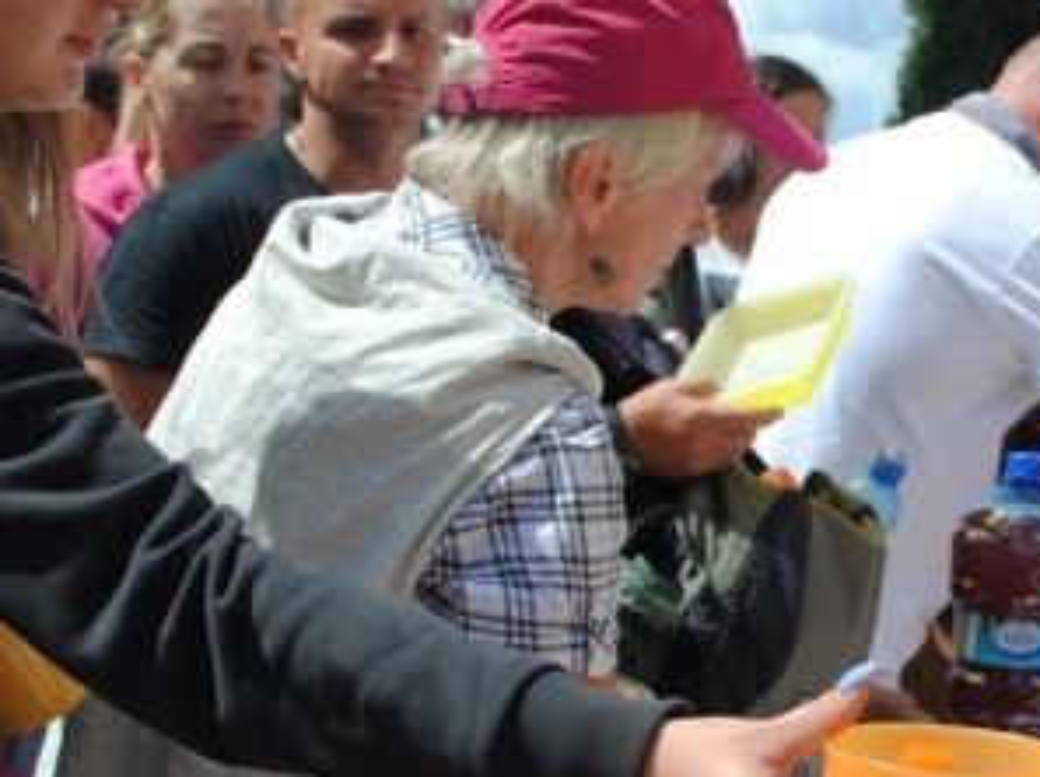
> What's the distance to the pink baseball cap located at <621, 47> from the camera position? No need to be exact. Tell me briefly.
Around 1.9 meters.
